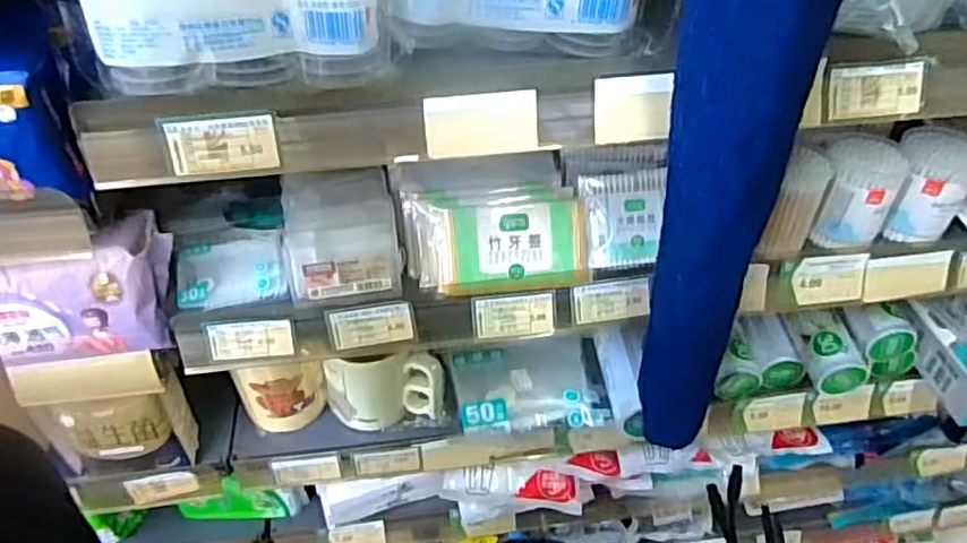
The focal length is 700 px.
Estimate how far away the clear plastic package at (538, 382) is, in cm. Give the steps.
Opposite edges: (454, 396), (601, 377)
Actual size: about 13.8 cm
Size in the image = sqrt((601 - 454)^2 + (396 - 377)^2) = 148 px
Depth = focal length * actual size / size in the image = 700 * 13.8 / 148 = 65.3 cm
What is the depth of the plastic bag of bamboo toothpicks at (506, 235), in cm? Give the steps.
Opposite edges: (407, 248), (584, 235)
Actual size: about 13.2 cm
Size in the image = sqrt((584 - 407)^2 + (248 - 235)^2) = 177 px
Depth = focal length * actual size / size in the image = 700 * 13.2 / 177 = 52.2 cm
